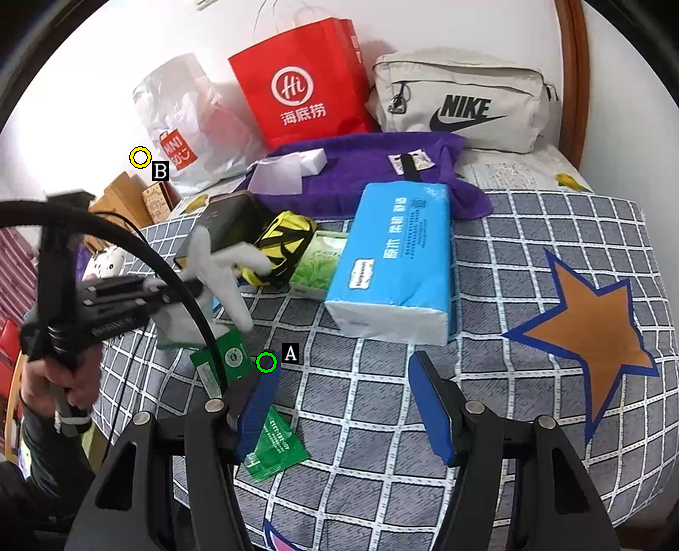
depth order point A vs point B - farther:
Point B
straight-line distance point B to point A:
107.2 cm
